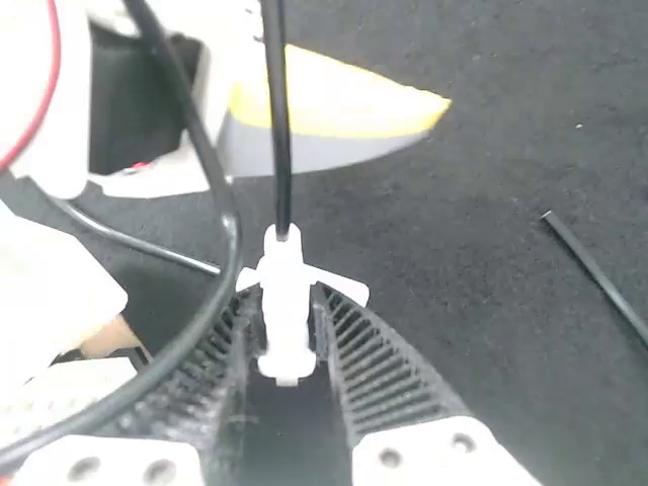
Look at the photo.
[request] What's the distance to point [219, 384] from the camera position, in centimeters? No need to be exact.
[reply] 9 cm.
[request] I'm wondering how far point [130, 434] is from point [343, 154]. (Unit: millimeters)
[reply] 80 mm.
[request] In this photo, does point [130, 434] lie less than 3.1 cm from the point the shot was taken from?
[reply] No.
